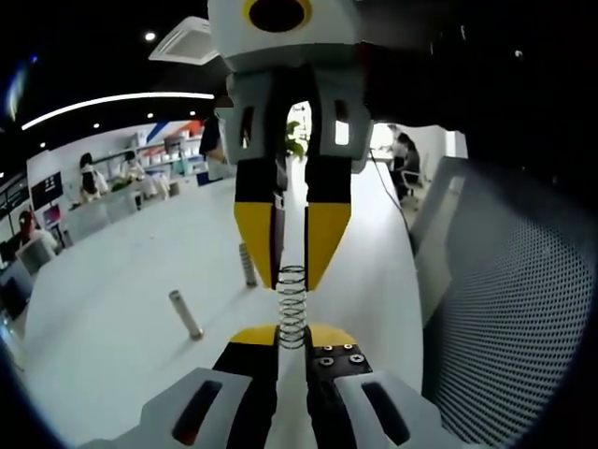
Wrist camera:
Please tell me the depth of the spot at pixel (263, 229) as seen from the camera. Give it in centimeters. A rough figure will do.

10 centimeters

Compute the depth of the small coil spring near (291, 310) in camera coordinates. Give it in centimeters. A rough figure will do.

10 centimeters

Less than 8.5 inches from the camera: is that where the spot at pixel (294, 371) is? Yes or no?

Yes

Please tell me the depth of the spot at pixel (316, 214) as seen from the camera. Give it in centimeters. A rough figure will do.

9 centimeters

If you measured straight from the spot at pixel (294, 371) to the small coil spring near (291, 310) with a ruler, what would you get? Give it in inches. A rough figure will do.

3 inches

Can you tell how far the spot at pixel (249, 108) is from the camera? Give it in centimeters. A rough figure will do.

9 centimeters

